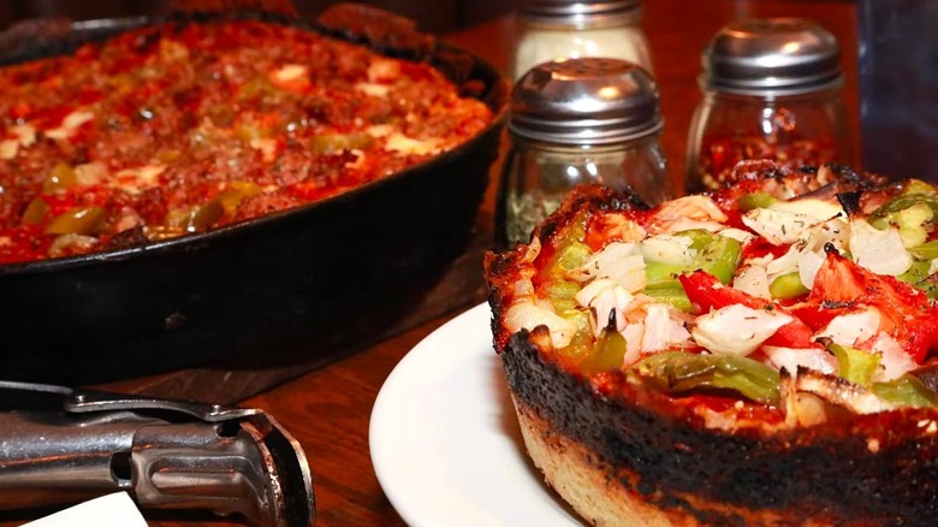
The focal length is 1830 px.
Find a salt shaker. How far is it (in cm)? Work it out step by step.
Location: (577, 140)
Opposite edges: (496, 219), (649, 77)
Size in the image = √((649 − 496)² + (219 − 77)²) = 209 px
True size ≈ 9.5 cm
Depth = focal length × true size / size in the image = 1830 × 9.5 / 209 = 83.2 cm
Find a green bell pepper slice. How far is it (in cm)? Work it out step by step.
Location: (710, 374)
Opposite edges: (635, 366), (778, 383)
Size in the image = √((778 − 635)² + (383 − 366)²) = 144 px
True size ≈ 4.6 cm
Depth = focal length × true size / size in the image = 1830 × 4.6 / 144 = 58.5 cm
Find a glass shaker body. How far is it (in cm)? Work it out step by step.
Location: (568, 171)
Opposite edges: (498, 197), (664, 155)
Size in the image = √((664 − 498)² + (197 − 155)²) = 171 px
True size ≈ 7.8 cm
Depth = focal length × true size / size in the image = 1830 × 7.8 / 171 = 83.5 cm
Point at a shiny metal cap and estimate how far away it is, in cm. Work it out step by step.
Location: (586, 102)
Opposite edges: (511, 104), (657, 101)
Size in the image = √((657 − 511)² + (104 − 101)²) = 146 px
True size ≈ 6.5 cm
Depth = focal length × true size / size in the image = 1830 × 6.5 / 146 = 81.5 cm
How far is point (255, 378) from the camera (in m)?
0.789
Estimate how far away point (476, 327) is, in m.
0.707
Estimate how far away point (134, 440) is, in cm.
68.0
